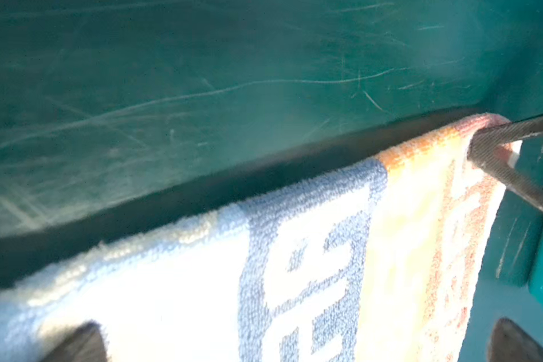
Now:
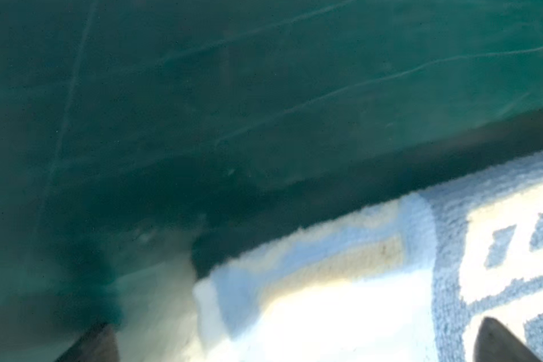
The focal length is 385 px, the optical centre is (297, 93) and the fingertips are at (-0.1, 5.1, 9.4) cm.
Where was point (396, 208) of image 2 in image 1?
[214, 221]
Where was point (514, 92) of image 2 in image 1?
[318, 118]
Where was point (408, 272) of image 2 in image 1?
[216, 286]
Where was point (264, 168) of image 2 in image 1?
[31, 195]
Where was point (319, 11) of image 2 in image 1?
[128, 6]
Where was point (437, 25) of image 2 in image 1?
[258, 45]
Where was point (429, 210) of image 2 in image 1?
[247, 223]
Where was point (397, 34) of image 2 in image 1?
[218, 48]
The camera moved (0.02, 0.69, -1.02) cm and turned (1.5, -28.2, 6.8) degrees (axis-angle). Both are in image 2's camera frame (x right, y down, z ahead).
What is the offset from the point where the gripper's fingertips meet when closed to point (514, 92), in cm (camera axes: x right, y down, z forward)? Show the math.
Same point in image 1: (318, 118)
Lens distortion: small, but non-square pixels can throw off triangulation
Depth by eye ≈ 12.3 cm
Right of the camera = (x − centre x) × depth / focal length = (514 − 297) × 12.3 / 385 = 6.9 cm
Down from the camera = (y − centre y) × depth / focal length = (92 − 93) × 12.3 / 385 = 0.0 cm
Offset = (right, down, depth) − fingertips = (6.9, 0.0, 12.3) − (-0.1, 5.1, 9.4) = (7.0, -5.1, 2.9) cm
Between the fingers? no
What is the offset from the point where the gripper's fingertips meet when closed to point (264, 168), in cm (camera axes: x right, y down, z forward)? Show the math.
Same point in image 1: (31, 195)
Lens distortion: small
Corrected for the turn = (31, 195) rotated by (-1.5, 28.2, -6.8) degrees = (264, 204)
Disparity in y = 204 − 168 = 36 px
Pixels from centre = 204 − 93 = 111 px
Depth = (focal length × move down − pixels from centre × move ahead) / disparity = (385 × 0.69 − 111 × (-1.02)) / 36 = (265.65 − (-113.22)) / 36 = 378.87 / 36 = 10.5 cm
Right of the camera = (x − centre x) × depth / focal length = (264 − 297) × 10.5 / 385 = -0.9 cm
Down from the camera = (y − centre y) × depth / focal length = (168 − 93) × 10.5 / 385 = 2.0 cm
Offset = (right, down, depth) − fingertips = (-0.9, 2.0, 10.5) − (-0.1, 5.1, 9.4) = (-0.8, -3.1, 1.1) cm
Between the fingers? no
